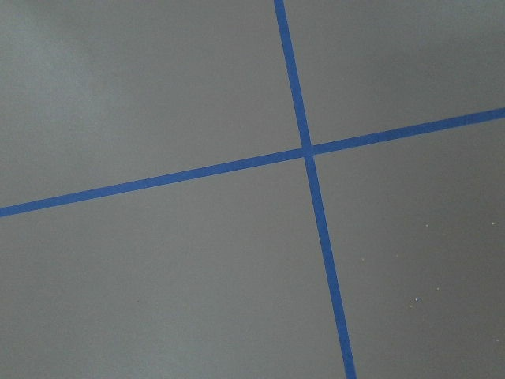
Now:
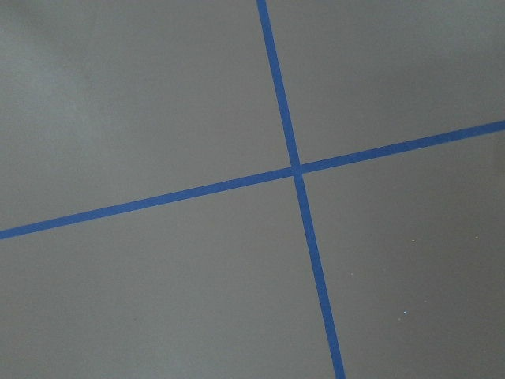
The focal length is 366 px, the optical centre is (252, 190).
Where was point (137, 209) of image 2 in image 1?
[140, 189]
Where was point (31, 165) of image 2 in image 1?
[30, 141]
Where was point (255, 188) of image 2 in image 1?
[264, 169]
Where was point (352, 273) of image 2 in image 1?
[363, 259]
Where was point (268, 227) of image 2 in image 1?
[277, 210]
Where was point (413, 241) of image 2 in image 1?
[427, 227]
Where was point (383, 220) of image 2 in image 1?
[397, 205]
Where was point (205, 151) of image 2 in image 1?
[212, 130]
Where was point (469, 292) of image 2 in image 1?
[484, 280]
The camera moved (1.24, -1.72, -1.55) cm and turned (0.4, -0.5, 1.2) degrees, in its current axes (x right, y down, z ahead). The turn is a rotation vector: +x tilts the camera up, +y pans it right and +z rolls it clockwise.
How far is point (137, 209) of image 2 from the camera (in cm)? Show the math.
In image 1: (140, 189)
Lens distortion: small
Without the rotation = (140, 189) rotated by (-0.4, 0.5, -1.2) degrees = (144, 194)
Parallax in y = 194 - 209 = -15 px
Pixels from centre = 194 - 190 = 4 px
Depth = (focal length · move down - pixels from centre · move ahead) / parallax = (366 · (-1.72) - 4 · (-1.55)) / (-15) = (-629.52 - (-6.2)) / (-15) = -623.32 / (-15) = 41.6 cm
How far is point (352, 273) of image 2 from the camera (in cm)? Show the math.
In image 1: (363, 259)
Lens distortion: small
Without the rotation = (363, 259) rotated by (-0.4, 0.5, -1.2) degrees = (368, 259)
Parallax in x = 368 - 352 = 16 px
Pixels from centre = 368 - 252 = 116 px
Depth = (focal length · move right - pixels from centre · move ahead) / parallax = (366 · 1.24 - 116 · (-1.55)) / 16 = (453.84 - (-179.8)) / 16 = 633.64 / 16 = 39.6 cm
